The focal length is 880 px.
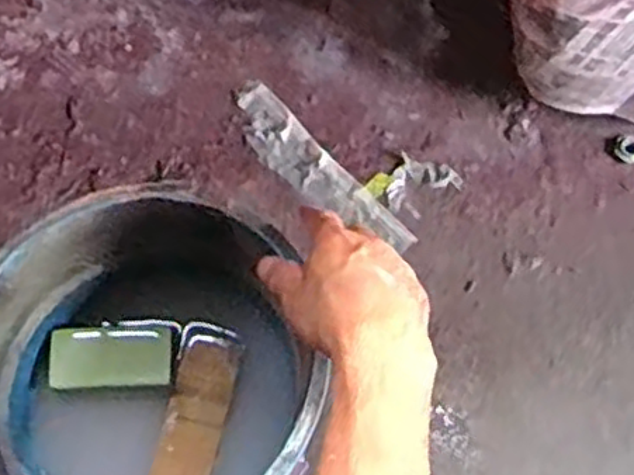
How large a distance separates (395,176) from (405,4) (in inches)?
8.18

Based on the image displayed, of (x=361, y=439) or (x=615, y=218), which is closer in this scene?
(x=361, y=439)

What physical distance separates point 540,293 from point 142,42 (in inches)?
20.25

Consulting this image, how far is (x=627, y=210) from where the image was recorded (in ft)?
3.01

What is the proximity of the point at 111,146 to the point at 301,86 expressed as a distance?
21.6 cm

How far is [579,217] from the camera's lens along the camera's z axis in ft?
3.01

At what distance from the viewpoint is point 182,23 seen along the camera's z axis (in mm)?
999

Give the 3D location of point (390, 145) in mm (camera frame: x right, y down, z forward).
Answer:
(79, -100, 951)

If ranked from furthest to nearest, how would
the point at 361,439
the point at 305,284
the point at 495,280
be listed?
the point at 495,280 → the point at 305,284 → the point at 361,439

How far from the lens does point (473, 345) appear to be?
2.768 ft

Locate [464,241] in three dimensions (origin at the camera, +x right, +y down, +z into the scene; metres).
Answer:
(0.153, 0.004, 0.903)

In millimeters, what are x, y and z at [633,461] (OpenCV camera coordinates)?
(290, 206, 792)

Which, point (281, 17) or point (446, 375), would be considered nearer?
point (446, 375)

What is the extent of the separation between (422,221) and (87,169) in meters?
0.36

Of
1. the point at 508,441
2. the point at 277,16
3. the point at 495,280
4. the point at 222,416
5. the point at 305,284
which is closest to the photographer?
the point at 305,284

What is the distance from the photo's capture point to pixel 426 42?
988 millimetres

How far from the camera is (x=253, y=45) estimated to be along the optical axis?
99.2 centimetres

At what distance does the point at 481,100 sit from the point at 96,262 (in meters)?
0.48

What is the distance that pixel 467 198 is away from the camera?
0.93 metres

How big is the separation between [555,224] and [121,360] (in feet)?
1.54

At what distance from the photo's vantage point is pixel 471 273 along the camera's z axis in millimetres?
885

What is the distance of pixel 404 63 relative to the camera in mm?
990

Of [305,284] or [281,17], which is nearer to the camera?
[305,284]
